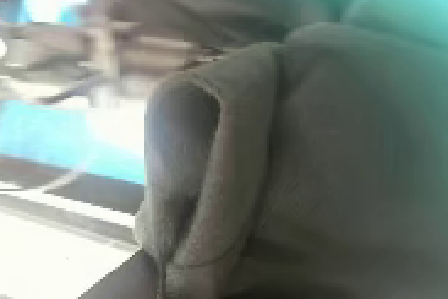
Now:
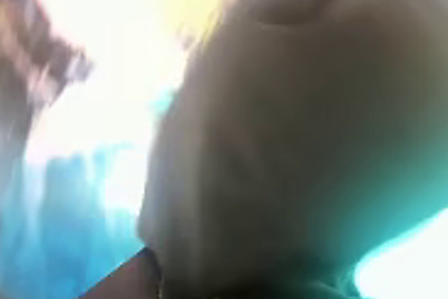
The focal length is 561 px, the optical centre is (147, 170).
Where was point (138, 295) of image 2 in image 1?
on the gripper
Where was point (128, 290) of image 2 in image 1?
on the gripper
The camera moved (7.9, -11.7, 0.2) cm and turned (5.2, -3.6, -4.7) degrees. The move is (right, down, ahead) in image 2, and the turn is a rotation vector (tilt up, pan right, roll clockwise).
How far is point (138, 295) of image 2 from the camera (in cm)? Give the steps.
In image 1: it moves with the camera, so can't triangulate
Depth by eye ≈ 12.2 cm
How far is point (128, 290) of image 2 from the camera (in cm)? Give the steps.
In image 1: it moves with the camera, so can't triangulate
Depth by eye ≈ 12.3 cm
